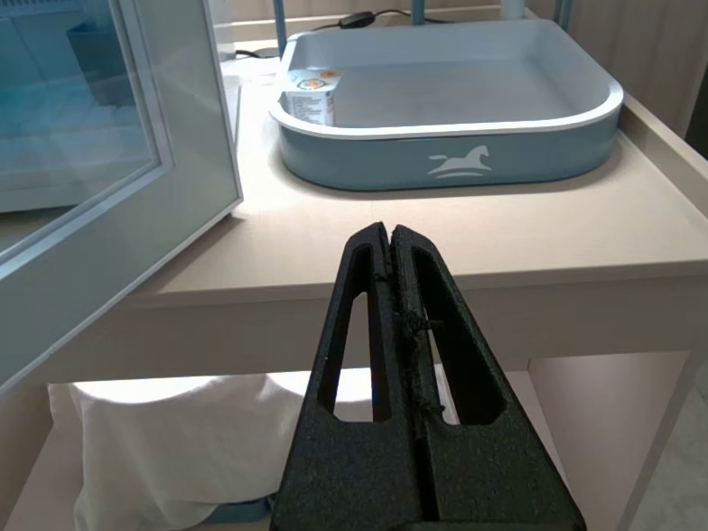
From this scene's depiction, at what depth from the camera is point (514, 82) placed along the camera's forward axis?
74.1 cm

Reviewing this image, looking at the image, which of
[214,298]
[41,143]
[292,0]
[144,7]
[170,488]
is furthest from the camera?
[292,0]

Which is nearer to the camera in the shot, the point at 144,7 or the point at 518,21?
the point at 144,7

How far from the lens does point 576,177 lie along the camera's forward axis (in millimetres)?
543

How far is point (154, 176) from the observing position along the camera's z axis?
411mm

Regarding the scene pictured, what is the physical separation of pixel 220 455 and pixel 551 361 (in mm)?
493

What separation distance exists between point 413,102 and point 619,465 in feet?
1.591

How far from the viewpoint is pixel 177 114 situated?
41.7 centimetres

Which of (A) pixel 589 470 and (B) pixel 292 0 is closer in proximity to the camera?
(A) pixel 589 470

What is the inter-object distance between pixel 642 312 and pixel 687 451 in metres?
1.041

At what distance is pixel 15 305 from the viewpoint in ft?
1.083

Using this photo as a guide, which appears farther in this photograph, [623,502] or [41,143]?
[623,502]

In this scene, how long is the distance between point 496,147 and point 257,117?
288 millimetres

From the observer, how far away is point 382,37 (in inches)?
30.96

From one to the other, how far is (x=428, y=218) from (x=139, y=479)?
513 mm

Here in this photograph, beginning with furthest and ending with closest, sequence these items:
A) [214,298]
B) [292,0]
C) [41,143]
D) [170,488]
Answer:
[292,0] > [170,488] > [41,143] > [214,298]

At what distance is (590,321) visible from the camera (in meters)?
0.477

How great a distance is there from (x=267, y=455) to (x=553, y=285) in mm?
427

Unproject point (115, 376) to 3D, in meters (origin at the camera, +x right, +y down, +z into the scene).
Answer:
(-0.204, 0.094, 0.492)

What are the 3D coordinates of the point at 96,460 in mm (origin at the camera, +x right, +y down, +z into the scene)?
(-322, 243, 716)

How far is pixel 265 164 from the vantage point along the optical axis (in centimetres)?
58.4

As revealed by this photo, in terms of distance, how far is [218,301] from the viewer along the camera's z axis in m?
0.441

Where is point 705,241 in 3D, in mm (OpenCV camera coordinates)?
(272, -18, 457)
